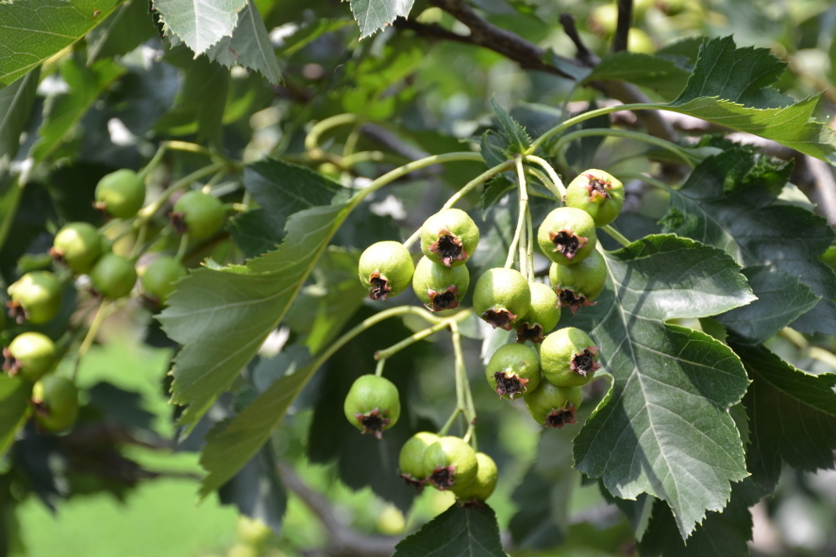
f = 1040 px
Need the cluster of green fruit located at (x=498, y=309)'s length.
Approximately 2.9 inches.
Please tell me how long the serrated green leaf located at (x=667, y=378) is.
Approximately 2.5 inches.
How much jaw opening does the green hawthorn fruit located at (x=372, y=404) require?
Approximately 0.5 inches.
